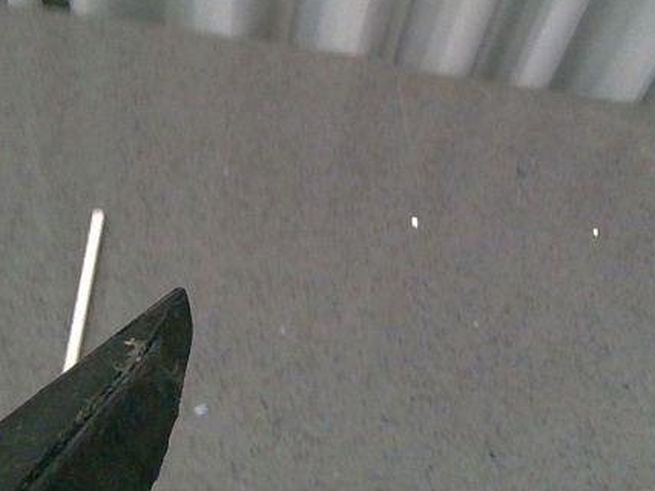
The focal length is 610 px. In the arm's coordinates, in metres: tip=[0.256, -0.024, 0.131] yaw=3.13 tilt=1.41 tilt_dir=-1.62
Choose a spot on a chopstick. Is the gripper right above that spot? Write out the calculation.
Chopstick: pixel (83, 287)
Where the gripper would land: below the picture
Gap right in the picture ≈ -0.137 m
Gap up in the picture ≈ 0.174 m
Picture right, in the arm's axes = (cos(yaw), sin(yaw)) = (cos(3.13), sin(3.13)) = (-1.000, 0.012)
Picture up, in the arm's axes = (-sin(yaw), cos(yaw)) = (-0.012, -1.000)
Move = gap right × picture right + gap up × picture up = -0.137 × (-1.000, 0.012) + 0.174 × (-0.012, -1.000) = (0.135, -0.176) m
Target = tip + move = (0.256, -0.024) + (0.135, -0.176) = (0.391, -0.200) m
Length of the move = √(0.135² + (-0.176)²) = 0.222 m
Lined up (within 0.02 m)? 0.222 ≥ 0.02, so no
